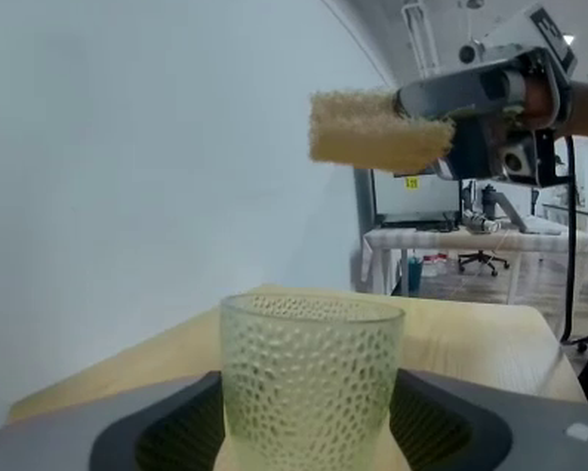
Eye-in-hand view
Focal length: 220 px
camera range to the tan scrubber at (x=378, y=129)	0.120 m
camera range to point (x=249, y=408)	0.059 m
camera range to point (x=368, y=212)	1.296 m
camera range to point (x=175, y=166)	0.432 m
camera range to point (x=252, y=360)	0.060 m
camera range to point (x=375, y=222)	1.107 m
